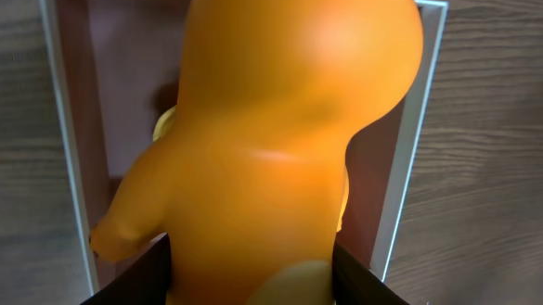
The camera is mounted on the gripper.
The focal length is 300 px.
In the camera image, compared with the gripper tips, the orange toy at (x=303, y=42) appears higher.
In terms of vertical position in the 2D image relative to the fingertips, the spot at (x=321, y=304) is further down.
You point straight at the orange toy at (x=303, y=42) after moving 0.011 m to the right and 0.063 m up.
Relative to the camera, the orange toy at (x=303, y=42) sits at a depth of 0.058 m.
